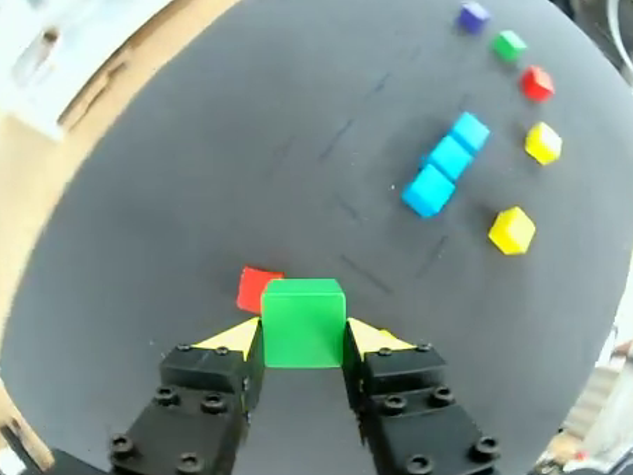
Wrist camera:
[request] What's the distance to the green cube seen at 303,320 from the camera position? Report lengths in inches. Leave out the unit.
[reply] 4.2
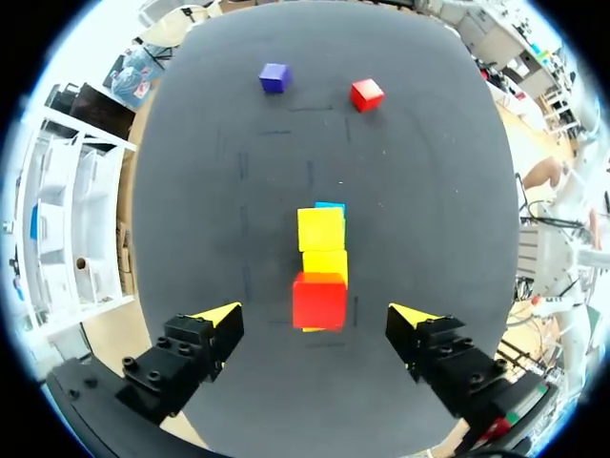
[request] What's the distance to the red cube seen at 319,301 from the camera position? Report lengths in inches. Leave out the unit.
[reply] 4.3
